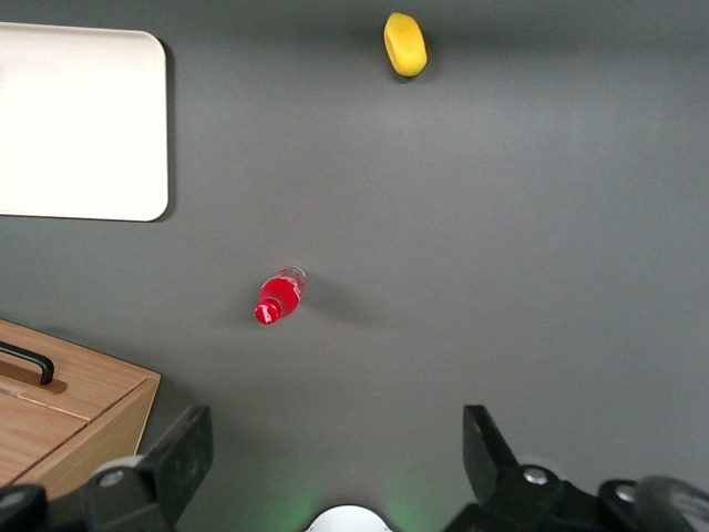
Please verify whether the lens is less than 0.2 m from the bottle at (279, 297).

No

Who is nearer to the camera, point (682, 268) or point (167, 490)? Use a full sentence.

Looking at point (682, 268) and point (167, 490), the camera sits closer to point (167, 490).

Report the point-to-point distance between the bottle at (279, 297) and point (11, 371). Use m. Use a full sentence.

The 3D distance between the bottle at (279, 297) and point (11, 371) comes to 0.355 m.

